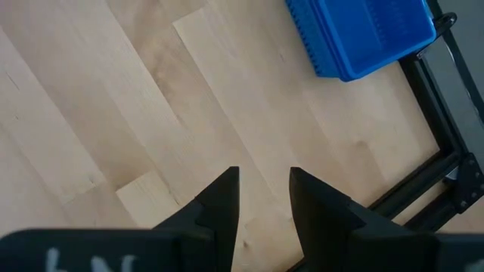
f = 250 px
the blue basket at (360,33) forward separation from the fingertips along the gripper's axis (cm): 22.4
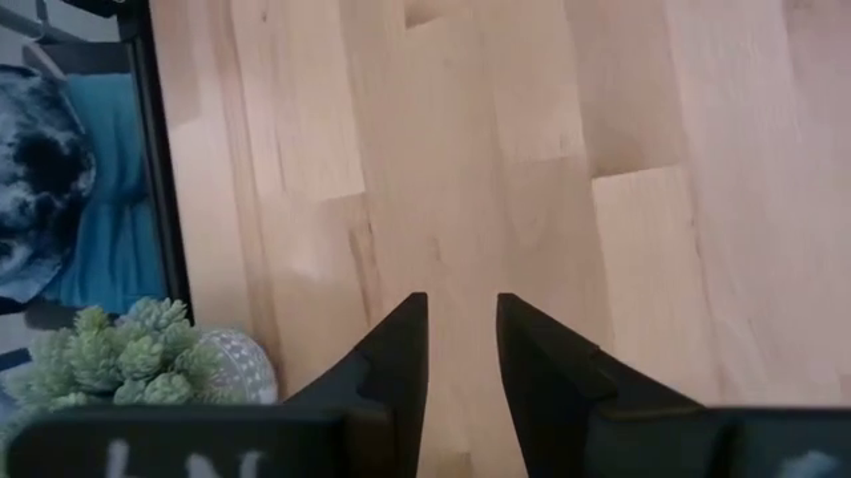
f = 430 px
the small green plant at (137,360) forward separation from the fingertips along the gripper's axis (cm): 10.4
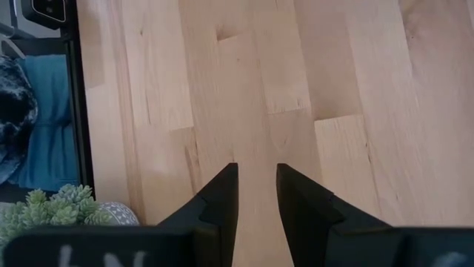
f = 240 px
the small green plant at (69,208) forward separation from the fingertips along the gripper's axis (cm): 10.5
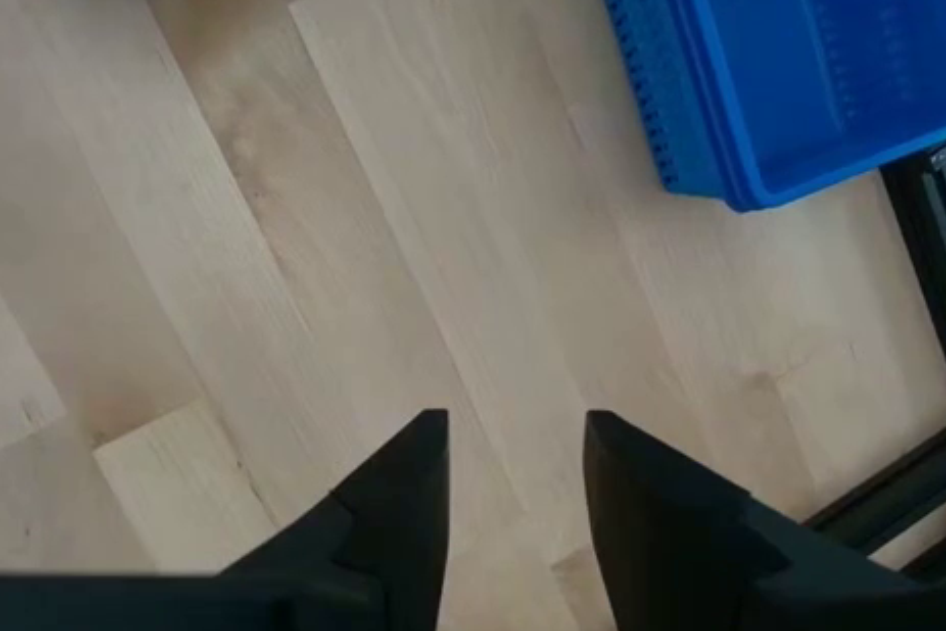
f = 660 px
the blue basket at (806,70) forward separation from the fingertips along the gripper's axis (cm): 22.8
